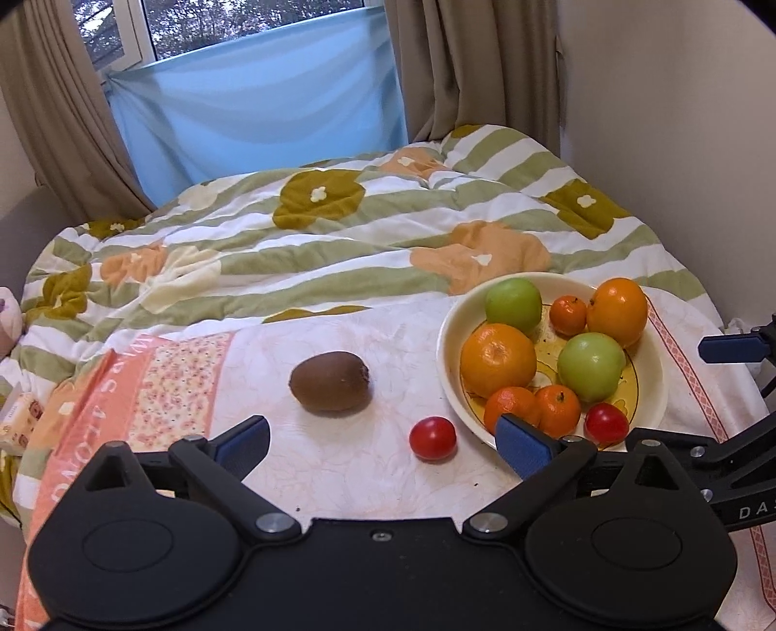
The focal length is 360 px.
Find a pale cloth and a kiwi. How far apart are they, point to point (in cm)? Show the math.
Pale cloth: at (349, 466), depth ≈ 25.9 cm
Kiwi: at (331, 383), depth ≈ 27.9 cm
Difference in the image plane ≈ 6.3 cm
Depth difference = 27.9 - 25.9 = 2.0 cm
Straight-line distance = √(difference in the image plane² + depth difference²) = √(6.3² + 2.0²) = 6.6 cm
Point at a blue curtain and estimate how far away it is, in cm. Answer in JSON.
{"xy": [262, 112], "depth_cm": 116.4}
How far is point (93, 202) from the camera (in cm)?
108.7
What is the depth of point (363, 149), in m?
1.342
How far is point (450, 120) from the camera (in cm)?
105.9
